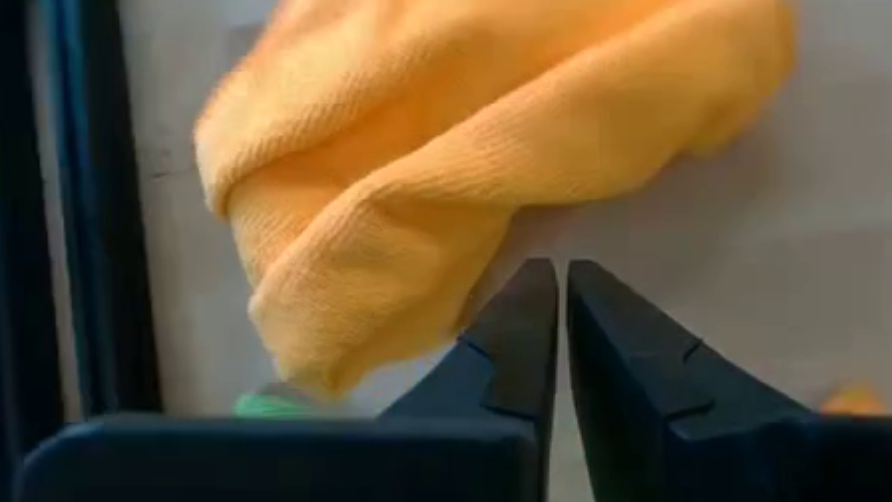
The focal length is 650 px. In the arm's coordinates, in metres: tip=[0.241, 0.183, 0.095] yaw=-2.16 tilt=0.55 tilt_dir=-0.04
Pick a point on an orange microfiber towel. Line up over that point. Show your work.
Orange microfiber towel: pixel (484, 116)
Where the gripper would land: (639, 274)
Offset right in the picture ≈ -0.033 m
Offset up in the picture ≈ 0.042 m
Picture right, in the arm's axes = (cos(yaw), sin(yaw)) = (cos(-2.16), sin(-2.16)) = (-0.556, -0.831)
Picture up, in the arm's axes = (-sin(yaw), cos(yaw)) = (0.831, -0.556)
Move = offset right * picture right + offset up * picture up = -0.033 * (-0.556, -0.831) + 0.042 * (0.831, -0.556) = (0.053, 0.004) m
Goal = tip + move = (0.241, 0.183) + (0.053, 0.004) = (0.294, 0.187) m
Distance to move = sqrt(0.053^2 + 0.004^2) = 0.053 m
Lined up before the move (within 0.02 m)? 0.053 >= 0.02, so no
